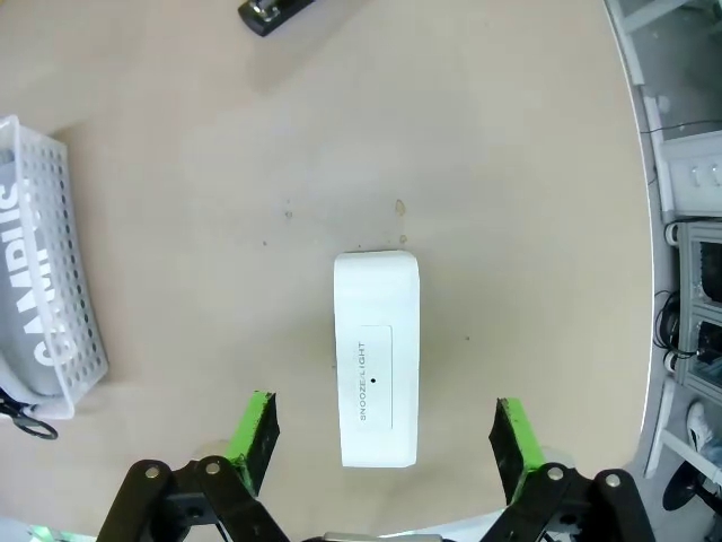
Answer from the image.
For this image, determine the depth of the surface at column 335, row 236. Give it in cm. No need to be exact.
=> 28 centimetres
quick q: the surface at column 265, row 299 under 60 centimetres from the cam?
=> yes
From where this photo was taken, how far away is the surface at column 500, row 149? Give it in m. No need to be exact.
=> 0.26 metres
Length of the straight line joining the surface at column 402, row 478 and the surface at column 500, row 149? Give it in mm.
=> 264 millimetres
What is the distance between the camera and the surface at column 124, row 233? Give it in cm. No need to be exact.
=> 29 centimetres
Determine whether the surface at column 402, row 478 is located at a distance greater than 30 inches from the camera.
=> no
